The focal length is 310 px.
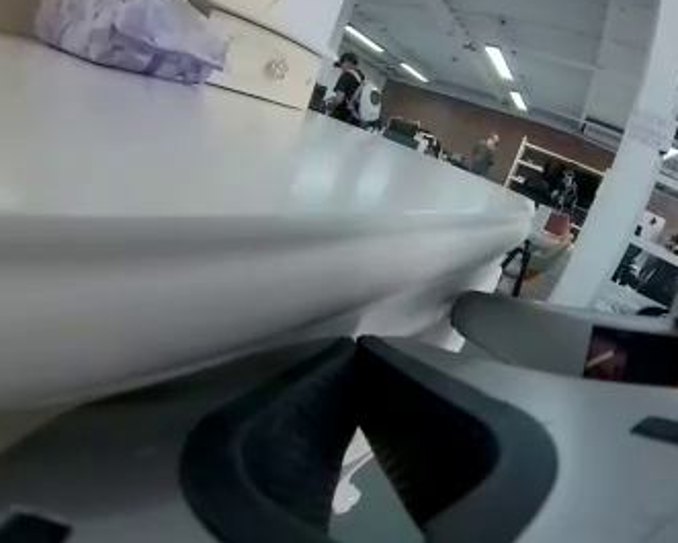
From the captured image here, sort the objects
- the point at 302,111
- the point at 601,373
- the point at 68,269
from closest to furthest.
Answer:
the point at 68,269
the point at 601,373
the point at 302,111

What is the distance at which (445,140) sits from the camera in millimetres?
4488

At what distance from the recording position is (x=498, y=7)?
224.9 centimetres

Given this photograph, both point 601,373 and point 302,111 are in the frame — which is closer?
point 601,373

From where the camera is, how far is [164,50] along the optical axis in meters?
0.15

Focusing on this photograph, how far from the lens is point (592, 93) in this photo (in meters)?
2.91

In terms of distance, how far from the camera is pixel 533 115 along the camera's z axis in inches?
145.23

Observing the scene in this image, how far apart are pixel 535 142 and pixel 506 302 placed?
4952 millimetres

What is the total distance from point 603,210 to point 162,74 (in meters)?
2.17

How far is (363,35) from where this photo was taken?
361.2 centimetres

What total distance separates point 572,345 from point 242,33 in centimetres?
35.4

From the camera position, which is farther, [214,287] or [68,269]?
[214,287]

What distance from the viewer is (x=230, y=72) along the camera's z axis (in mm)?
264

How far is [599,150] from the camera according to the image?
11.046 feet

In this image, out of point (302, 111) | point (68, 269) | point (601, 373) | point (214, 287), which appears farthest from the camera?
point (302, 111)

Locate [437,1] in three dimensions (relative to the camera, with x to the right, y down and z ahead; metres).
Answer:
(1.174, -3.075, 2.565)

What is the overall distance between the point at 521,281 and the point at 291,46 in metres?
2.23

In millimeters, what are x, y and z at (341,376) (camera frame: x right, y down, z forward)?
(1, 36, 108)

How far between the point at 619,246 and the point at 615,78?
8.755 feet

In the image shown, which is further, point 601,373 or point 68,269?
point 601,373

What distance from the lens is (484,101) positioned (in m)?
3.95

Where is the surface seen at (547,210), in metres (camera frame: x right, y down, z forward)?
(2.100, -0.510, 2.703)

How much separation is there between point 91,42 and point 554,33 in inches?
159.62
